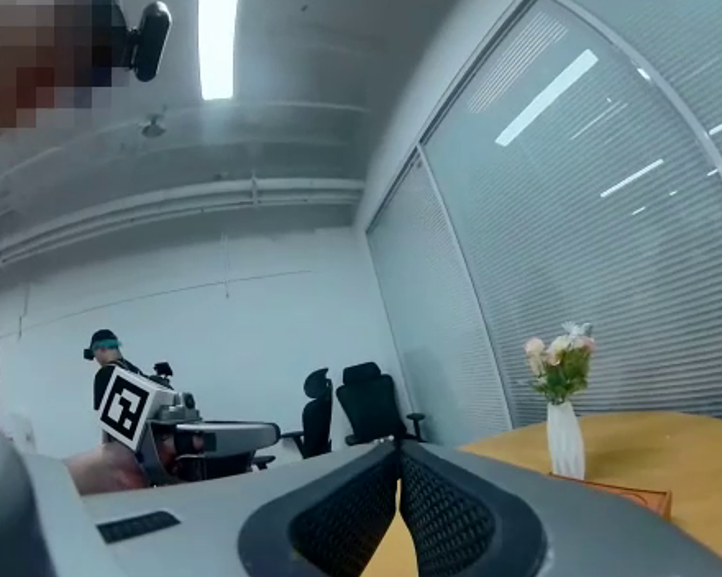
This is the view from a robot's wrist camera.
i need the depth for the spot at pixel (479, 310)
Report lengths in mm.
1166
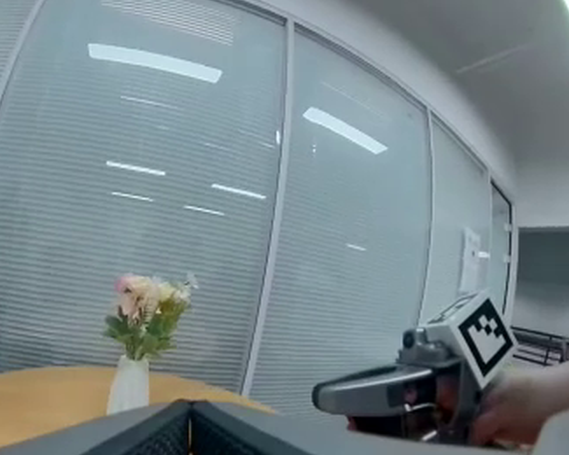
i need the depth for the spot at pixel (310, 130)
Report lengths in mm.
1225
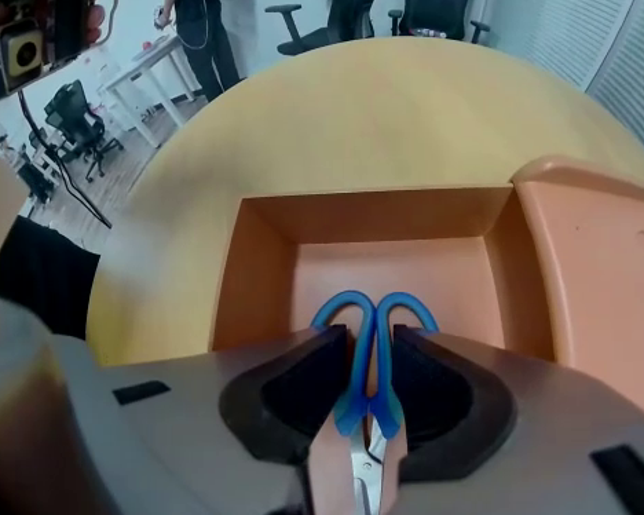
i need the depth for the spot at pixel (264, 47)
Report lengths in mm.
1349
